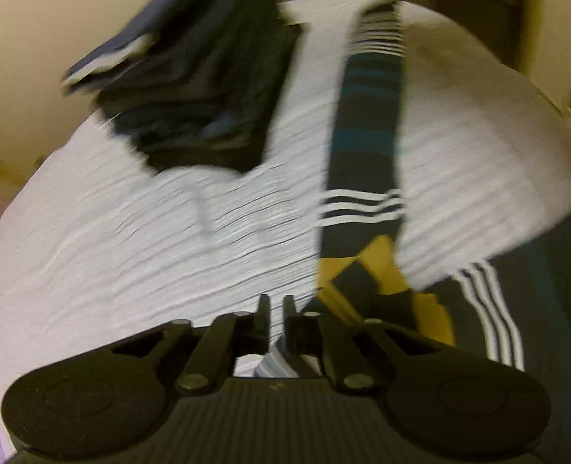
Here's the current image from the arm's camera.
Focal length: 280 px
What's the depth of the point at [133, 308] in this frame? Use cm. It's about 30.9 cm away.
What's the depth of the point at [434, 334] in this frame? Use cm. It's about 19.5 cm away.
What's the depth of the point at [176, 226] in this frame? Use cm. It's about 33.6 cm away.
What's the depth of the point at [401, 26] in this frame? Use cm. It's about 37.6 cm away.
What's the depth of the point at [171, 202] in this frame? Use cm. It's about 35.6 cm away.
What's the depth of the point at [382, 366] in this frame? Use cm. It's about 7.0 cm away.
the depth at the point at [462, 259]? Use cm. Roughly 21.5 cm from the viewpoint.
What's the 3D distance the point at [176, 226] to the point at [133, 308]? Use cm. My estimate is 12.0 cm.
